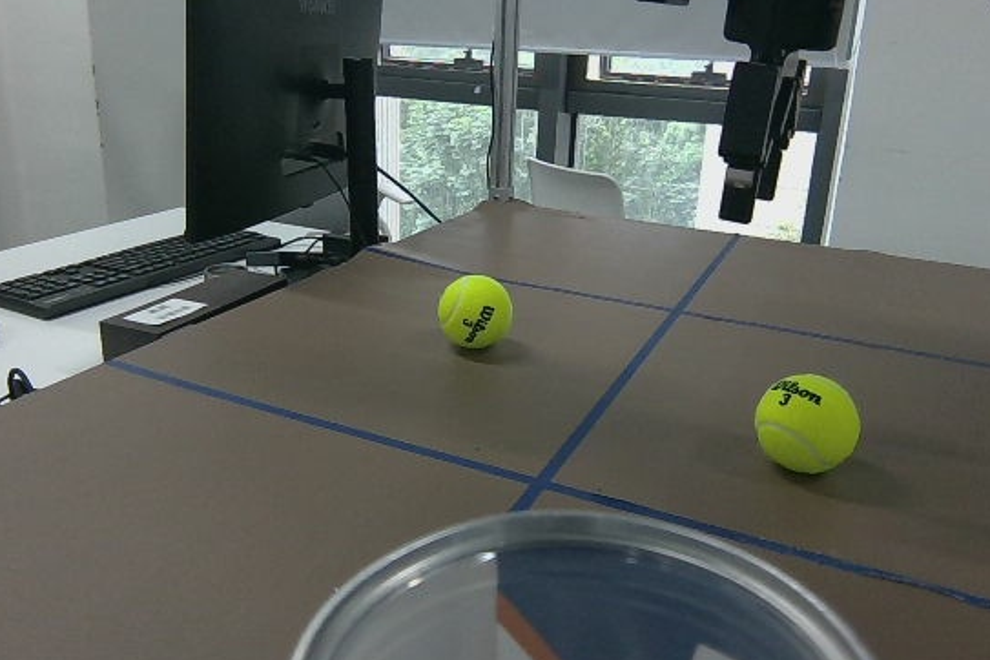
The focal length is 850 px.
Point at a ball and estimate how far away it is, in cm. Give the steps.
Pixel: (804, 418)
Opposite edges: (755, 423), (859, 423)
Apparent span = 859 - 755 = 104 px
Physical span: about 6.8 cm
Depth = focal length * physical span / apparent span = 850 * 6.8 / 104 = 55.6 cm
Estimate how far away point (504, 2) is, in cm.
128.1
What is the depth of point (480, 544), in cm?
49.6
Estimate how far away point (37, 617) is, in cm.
42.1
